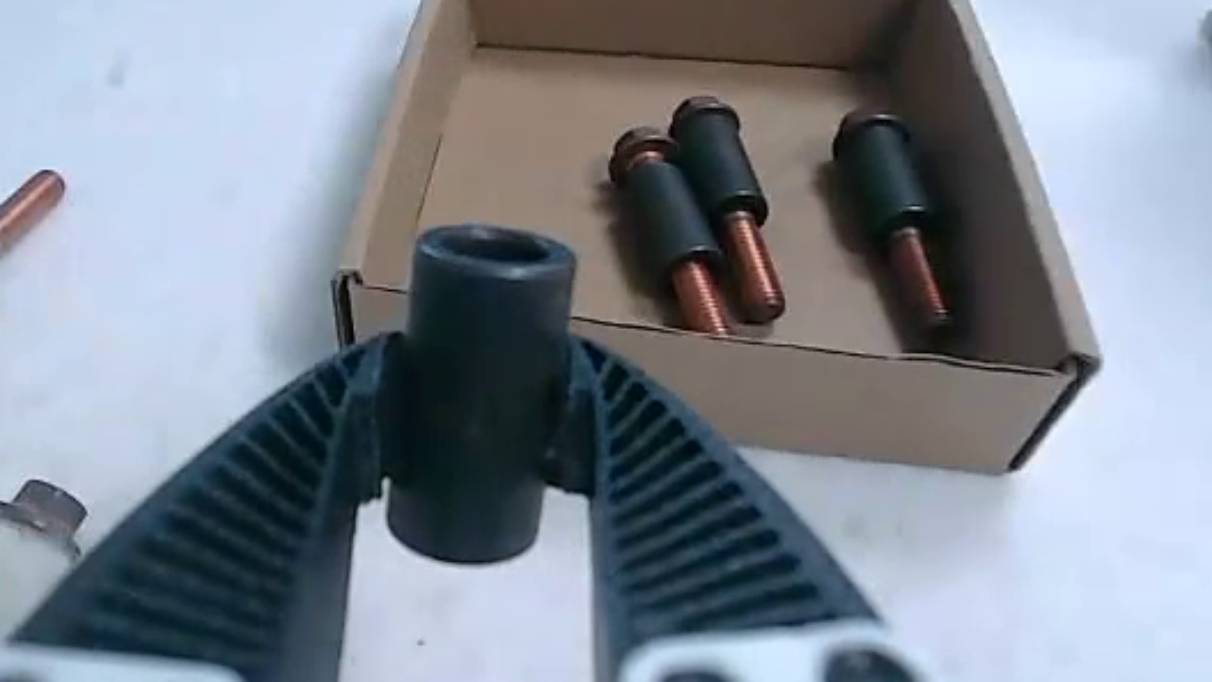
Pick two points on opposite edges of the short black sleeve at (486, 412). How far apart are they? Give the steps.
Actual span ≈ 4.1 cm
Edge pixels: (486, 226), (486, 563)
Apparent span = 563 - 226 = 337 px
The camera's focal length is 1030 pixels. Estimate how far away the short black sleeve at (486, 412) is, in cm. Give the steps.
Depth = focal length · actual span / apparent span = 1030 · 4.1 / 337 = 12.5 cm
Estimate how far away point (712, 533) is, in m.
0.095
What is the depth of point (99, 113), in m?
0.331
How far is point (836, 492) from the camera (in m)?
0.228
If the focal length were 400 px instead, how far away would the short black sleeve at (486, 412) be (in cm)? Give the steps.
Depth = focal length · actual span / apparent span = 400 · 4.1 / 337 = 4.9 cm
